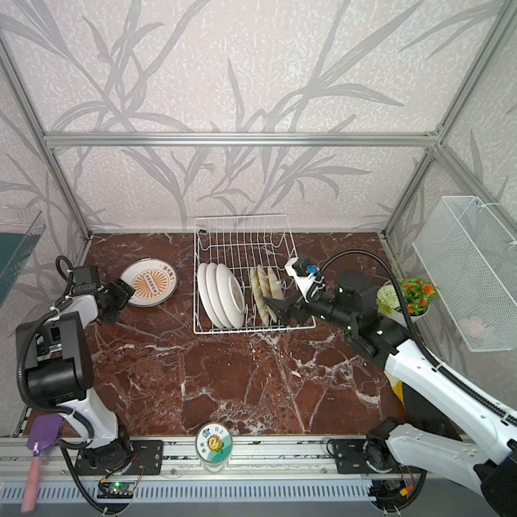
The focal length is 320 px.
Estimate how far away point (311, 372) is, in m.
0.891
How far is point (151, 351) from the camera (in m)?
0.929
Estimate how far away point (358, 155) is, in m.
1.038
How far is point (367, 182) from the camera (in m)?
1.117
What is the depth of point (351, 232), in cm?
124.4
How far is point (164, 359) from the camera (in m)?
0.913
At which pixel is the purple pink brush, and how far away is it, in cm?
(47, 428), 79.9 cm
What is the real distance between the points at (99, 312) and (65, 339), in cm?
23.4
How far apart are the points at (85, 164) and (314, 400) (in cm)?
100.1
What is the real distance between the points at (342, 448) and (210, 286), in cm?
50.9
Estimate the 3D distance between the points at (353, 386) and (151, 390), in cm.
55.0
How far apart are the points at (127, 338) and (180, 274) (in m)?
0.278
